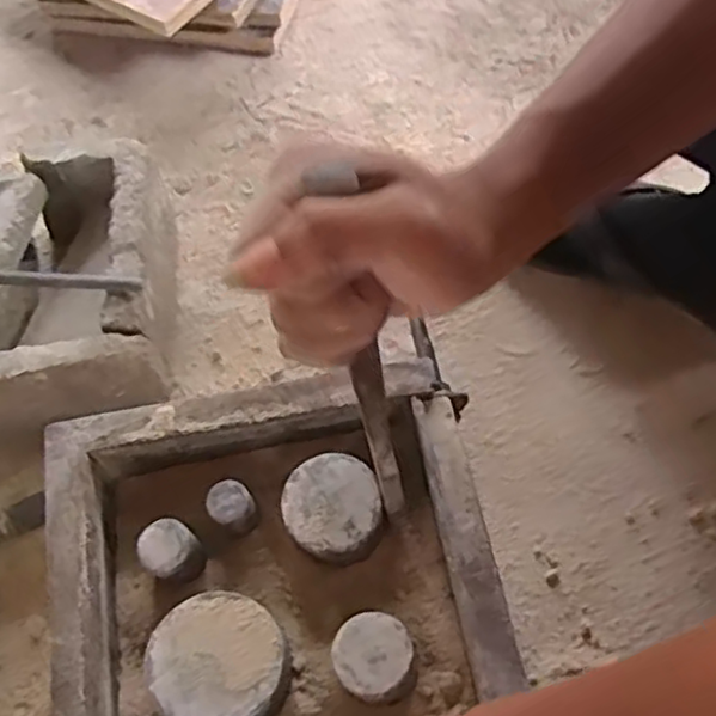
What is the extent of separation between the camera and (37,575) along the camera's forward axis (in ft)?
1.89

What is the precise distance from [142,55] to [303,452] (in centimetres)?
47.4

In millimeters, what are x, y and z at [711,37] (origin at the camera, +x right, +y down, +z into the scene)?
(142, -128, 325)

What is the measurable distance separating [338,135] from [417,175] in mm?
511

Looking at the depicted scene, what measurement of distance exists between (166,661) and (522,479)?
289mm

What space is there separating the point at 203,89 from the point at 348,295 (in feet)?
1.85

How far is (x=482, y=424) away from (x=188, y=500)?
0.23m

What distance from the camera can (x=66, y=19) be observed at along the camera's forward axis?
81.1cm

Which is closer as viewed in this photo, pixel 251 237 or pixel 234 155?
pixel 251 237

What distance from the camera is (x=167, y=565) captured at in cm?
45.9

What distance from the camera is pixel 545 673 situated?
1.741 feet

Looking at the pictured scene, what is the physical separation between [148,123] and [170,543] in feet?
1.48

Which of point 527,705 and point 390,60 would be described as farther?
point 390,60

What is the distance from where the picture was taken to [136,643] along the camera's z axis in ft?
1.57

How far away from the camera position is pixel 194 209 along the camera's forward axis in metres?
0.73

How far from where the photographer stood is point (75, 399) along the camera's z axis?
59.5cm

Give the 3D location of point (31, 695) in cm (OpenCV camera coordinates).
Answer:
(-21.9, 22.7, 54.1)

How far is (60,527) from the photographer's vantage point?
1.534ft

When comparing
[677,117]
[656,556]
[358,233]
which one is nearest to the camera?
[358,233]

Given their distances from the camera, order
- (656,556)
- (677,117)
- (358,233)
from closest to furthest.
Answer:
1. (358,233)
2. (677,117)
3. (656,556)

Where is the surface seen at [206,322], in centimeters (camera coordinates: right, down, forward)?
(-12.5, -2.9, 66.9)

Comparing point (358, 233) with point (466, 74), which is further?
point (466, 74)

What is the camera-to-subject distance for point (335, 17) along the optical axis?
0.82 metres
